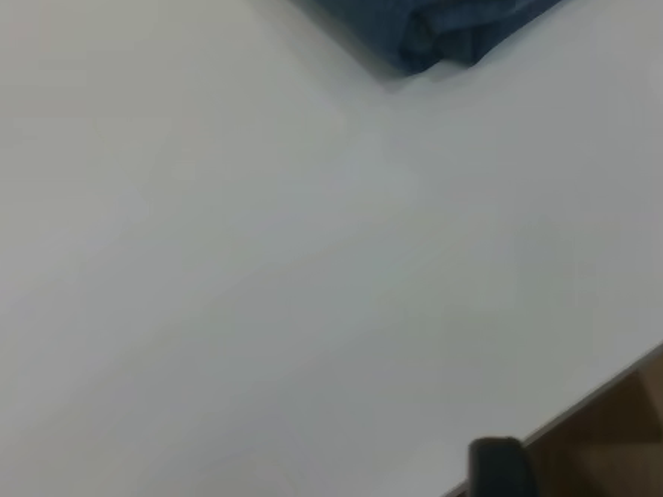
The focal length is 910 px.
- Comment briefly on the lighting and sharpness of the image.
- Soft, dim lighting; slightly blurry
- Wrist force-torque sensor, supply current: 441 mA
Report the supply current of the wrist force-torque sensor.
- 441 mA
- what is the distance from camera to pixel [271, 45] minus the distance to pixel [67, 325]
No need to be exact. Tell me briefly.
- The gap is 4 inches.
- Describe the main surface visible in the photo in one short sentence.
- It is a smooth, plain, pale grey-white surface with a straight edge at the lower right.
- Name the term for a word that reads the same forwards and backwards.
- Palindrome
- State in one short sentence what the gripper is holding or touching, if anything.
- The gripper doesn't appear to be holding anything in view.
